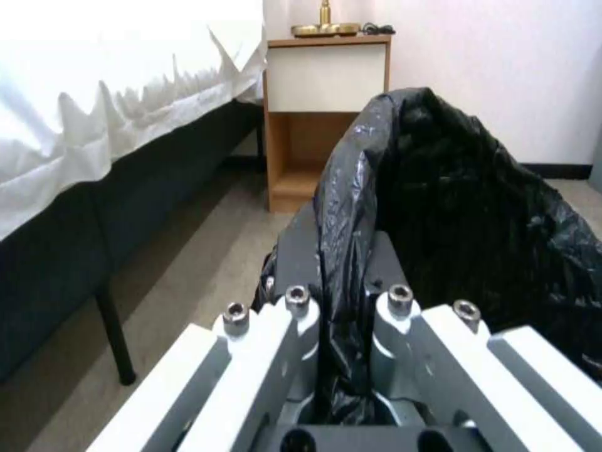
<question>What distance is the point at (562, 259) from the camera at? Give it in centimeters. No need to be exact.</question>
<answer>19 centimeters.</answer>
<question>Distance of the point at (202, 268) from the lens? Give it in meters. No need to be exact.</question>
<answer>0.89 meters.</answer>
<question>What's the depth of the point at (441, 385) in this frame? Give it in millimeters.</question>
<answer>71 millimeters.</answer>
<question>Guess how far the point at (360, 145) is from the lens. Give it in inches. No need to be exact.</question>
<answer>5 inches.</answer>
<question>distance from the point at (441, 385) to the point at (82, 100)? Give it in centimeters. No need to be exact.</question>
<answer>44 centimeters.</answer>
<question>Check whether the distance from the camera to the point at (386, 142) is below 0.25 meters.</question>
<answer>Yes.</answer>
